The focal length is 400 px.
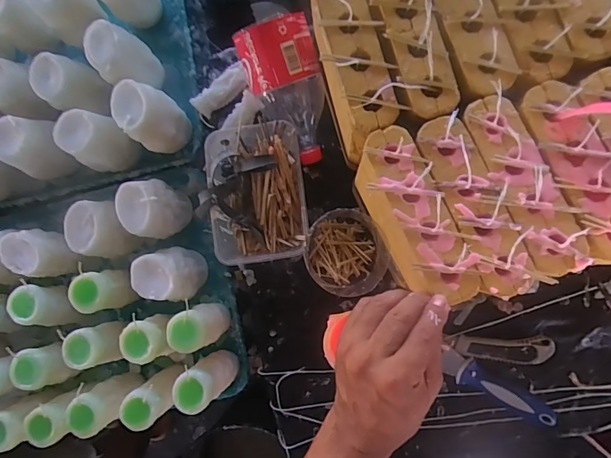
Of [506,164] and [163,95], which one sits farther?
[163,95]

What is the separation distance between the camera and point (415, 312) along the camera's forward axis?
12.71 inches

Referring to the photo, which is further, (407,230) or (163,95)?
(163,95)

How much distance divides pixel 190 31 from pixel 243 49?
0.197 m

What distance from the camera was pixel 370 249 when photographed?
1.731 ft

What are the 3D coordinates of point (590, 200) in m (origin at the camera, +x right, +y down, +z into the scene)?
(0.238, -0.024, 0.338)

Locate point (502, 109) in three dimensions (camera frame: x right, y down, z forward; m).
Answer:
(0.170, -0.103, 0.349)

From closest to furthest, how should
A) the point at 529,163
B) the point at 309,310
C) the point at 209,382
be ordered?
the point at 529,163 → the point at 209,382 → the point at 309,310

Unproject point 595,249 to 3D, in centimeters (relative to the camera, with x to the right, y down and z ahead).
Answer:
(24.2, 1.7, 33.7)

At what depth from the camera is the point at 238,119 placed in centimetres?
55.9

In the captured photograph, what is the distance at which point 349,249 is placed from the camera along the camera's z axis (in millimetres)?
529

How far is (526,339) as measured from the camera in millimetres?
523

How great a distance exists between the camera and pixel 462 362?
52.9cm

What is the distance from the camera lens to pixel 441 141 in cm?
35.0

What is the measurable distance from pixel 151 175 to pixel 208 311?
232 millimetres

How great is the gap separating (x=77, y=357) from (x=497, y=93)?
1.879ft

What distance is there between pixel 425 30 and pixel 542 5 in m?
0.104

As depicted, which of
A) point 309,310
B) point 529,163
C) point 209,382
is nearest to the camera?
point 529,163

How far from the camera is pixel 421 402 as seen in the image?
0.310 meters

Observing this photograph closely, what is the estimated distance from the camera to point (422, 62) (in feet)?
1.168

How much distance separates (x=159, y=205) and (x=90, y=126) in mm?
138

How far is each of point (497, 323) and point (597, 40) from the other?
1.120ft

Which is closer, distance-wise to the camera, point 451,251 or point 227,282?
point 451,251
